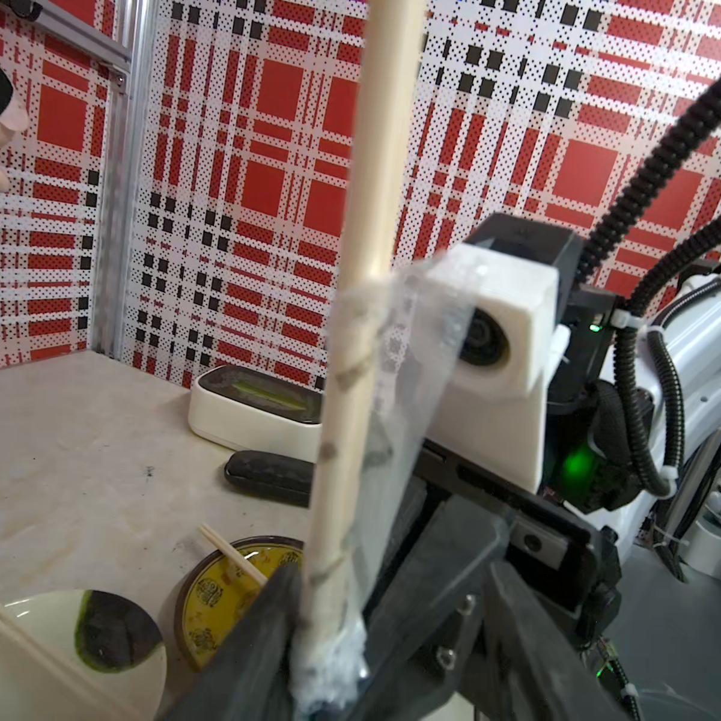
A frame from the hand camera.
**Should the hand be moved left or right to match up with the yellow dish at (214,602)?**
left

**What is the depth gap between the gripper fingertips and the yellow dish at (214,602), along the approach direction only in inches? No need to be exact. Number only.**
6

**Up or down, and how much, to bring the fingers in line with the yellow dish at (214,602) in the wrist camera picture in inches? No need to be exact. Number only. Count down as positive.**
+9

